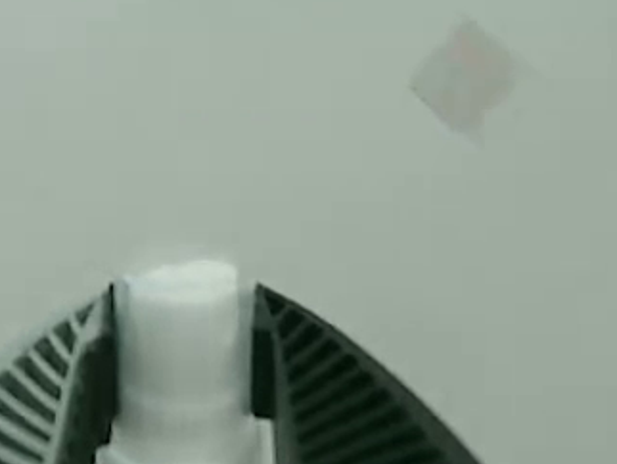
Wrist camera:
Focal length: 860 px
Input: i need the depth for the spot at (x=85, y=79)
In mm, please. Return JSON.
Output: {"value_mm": 528}
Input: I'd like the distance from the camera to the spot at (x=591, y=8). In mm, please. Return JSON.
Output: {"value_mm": 549}
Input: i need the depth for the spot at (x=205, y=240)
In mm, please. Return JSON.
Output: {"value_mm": 566}
